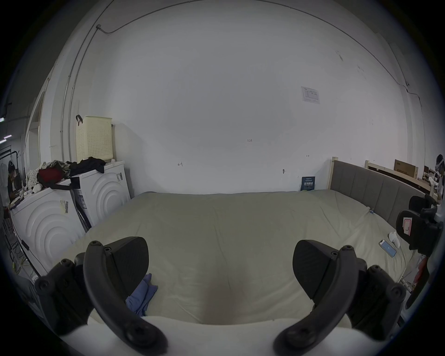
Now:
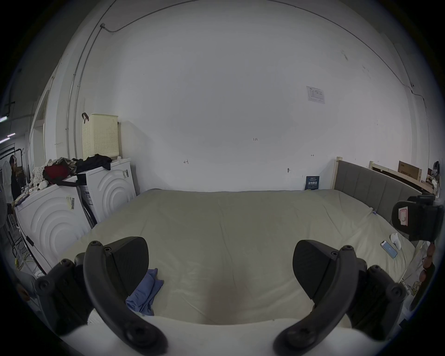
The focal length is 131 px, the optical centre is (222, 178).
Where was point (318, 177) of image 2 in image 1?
[313, 178]
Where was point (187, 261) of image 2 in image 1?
[182, 265]
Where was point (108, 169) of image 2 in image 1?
[102, 172]
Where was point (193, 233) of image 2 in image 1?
[188, 236]
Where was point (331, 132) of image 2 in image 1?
[326, 132]
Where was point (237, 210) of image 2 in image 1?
[232, 213]
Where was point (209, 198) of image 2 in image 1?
[204, 200]
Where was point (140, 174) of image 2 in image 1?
[135, 177]
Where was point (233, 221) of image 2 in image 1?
[228, 224]
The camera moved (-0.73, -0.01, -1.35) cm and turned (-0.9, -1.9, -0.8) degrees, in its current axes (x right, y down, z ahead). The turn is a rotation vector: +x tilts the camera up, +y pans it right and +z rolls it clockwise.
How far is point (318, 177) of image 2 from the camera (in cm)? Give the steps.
In image 1: (313, 178)
Lens distortion: too large to triangulate
Depth by eye ≈ 115.9 cm
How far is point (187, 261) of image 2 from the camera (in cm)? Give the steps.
In image 1: (182, 265)
Lens distortion: too large to triangulate
Depth by eye ≈ 44.2 cm
